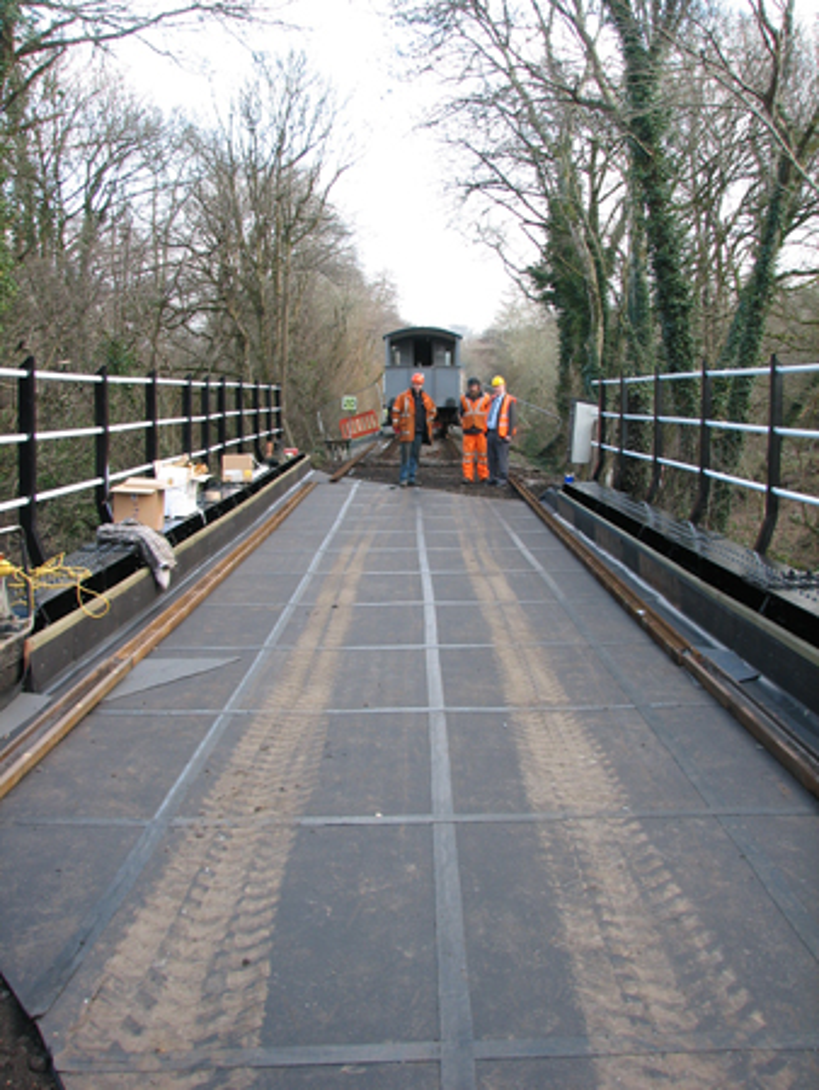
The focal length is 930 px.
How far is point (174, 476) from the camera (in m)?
7.715
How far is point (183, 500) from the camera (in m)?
7.812
